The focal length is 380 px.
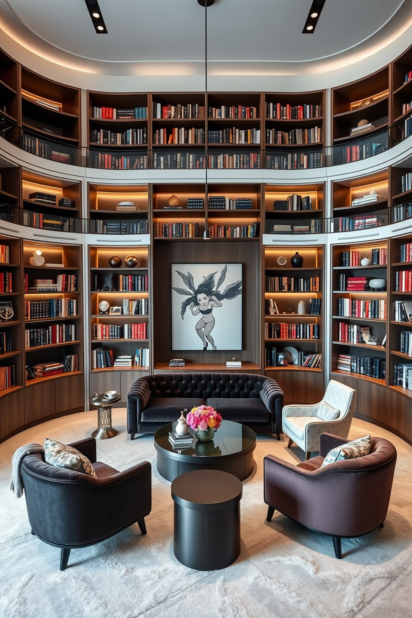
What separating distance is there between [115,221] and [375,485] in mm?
5327

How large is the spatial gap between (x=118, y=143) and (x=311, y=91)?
3.36 metres

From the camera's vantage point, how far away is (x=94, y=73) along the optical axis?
20.8 feet

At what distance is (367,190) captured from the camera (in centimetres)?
645

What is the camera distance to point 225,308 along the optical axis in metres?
6.77

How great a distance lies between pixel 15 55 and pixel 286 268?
5.18 meters

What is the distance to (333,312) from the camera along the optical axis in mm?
6312

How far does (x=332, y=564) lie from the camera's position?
8.93ft

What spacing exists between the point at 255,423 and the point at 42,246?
4.44m

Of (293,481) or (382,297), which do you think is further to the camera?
(382,297)

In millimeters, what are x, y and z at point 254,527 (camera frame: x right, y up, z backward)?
(407, -1822, -3168)

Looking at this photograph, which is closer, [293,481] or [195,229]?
[293,481]

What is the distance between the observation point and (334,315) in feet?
20.8

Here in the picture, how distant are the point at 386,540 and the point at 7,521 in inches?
124

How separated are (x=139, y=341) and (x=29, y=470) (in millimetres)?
3899

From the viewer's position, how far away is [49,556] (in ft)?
9.32

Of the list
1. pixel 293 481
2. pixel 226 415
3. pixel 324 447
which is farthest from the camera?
pixel 226 415

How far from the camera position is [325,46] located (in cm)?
573

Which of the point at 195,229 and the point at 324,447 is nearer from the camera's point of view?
the point at 324,447

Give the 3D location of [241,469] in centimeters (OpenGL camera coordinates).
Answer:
(37, -165, -392)

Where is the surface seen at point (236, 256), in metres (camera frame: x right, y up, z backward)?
(0.55, 0.93, -6.80)

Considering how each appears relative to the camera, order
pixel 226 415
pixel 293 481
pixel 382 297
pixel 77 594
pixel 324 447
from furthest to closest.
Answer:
pixel 382 297, pixel 226 415, pixel 324 447, pixel 293 481, pixel 77 594

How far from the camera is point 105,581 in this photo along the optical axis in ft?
8.40
